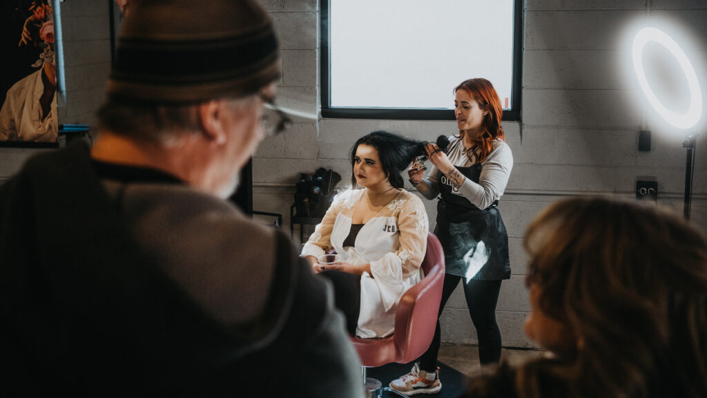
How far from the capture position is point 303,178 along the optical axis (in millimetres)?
3523

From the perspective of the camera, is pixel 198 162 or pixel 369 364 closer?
pixel 198 162

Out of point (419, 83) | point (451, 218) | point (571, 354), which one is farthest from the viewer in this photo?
point (419, 83)

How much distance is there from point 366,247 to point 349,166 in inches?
38.8

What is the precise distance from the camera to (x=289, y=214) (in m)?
3.66

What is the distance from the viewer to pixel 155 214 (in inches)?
22.7

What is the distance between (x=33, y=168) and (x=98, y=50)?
3084 millimetres

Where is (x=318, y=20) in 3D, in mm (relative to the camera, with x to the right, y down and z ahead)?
(-205, -1047, 3520)

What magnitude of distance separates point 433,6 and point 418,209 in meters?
1.42

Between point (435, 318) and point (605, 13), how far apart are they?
197 centimetres

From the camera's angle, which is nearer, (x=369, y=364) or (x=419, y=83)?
(x=369, y=364)

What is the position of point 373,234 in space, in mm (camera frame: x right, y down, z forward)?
(87, 158, 2662)

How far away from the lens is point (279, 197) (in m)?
3.66

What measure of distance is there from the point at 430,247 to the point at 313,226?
3.80 ft

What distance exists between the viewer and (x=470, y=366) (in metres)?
3.38

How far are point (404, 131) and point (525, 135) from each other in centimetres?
69

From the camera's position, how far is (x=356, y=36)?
3.57 meters

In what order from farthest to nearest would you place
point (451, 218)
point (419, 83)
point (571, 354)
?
point (419, 83) → point (451, 218) → point (571, 354)

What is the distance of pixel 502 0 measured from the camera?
3.42 meters

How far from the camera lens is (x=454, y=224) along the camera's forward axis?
2.81 meters

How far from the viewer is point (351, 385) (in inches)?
27.4

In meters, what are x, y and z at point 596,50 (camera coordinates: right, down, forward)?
(1.34, -0.82, 3.29)
